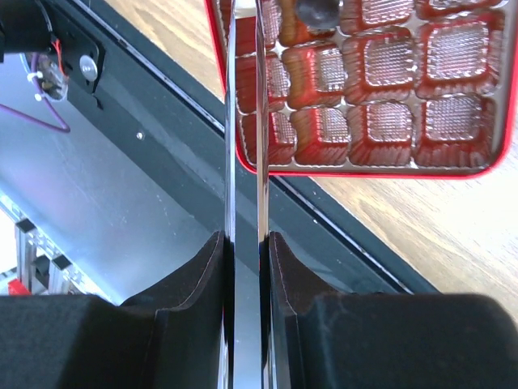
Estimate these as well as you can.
**will need to grip the red gridded box @ [378, 60], how wide is it
I need it in millimeters. Use a full sentence.**
The physical width of the red gridded box @ [378, 60] comes out to 47 mm.

